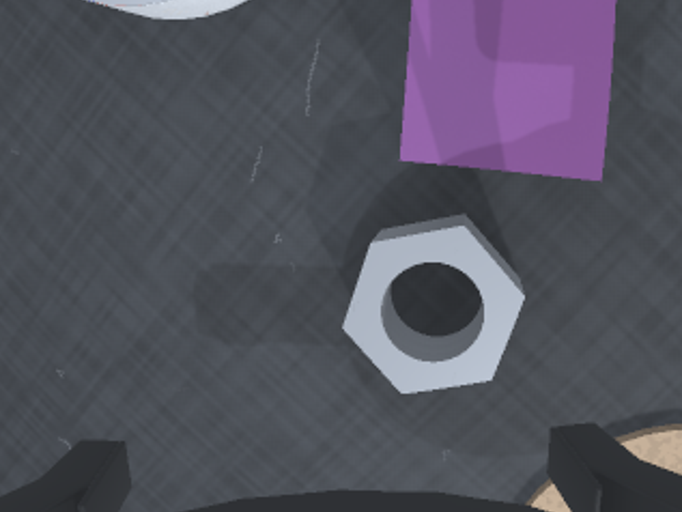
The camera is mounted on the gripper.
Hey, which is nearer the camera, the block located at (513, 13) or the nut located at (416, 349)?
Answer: block
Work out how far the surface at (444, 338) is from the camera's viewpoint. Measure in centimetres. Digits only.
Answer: 18
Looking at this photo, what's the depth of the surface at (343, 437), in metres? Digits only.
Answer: 0.20
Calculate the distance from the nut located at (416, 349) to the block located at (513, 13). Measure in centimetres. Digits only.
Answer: 8
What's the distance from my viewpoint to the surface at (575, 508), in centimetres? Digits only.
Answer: 11
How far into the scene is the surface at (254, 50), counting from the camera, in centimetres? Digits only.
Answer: 18
